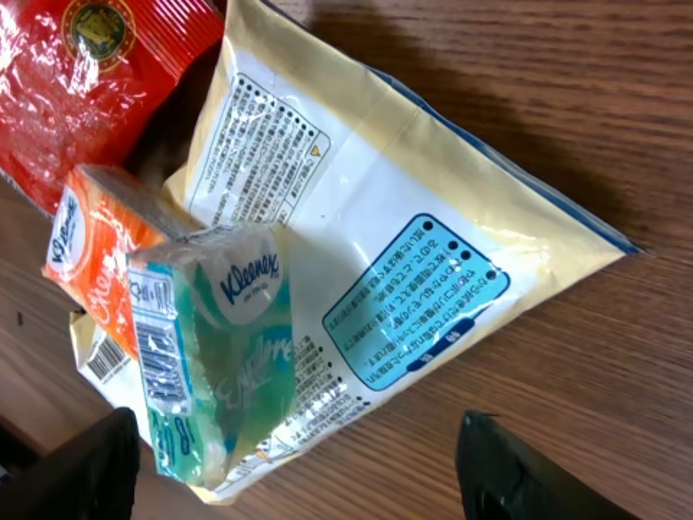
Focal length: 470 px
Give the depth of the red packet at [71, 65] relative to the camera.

16.1 centimeters

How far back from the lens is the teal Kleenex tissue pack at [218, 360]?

12.9 centimeters

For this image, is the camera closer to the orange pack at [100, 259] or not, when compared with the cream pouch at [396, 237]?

no

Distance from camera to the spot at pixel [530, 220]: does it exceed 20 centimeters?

no

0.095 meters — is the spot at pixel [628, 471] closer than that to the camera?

no

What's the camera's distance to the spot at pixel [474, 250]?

13.5 centimeters

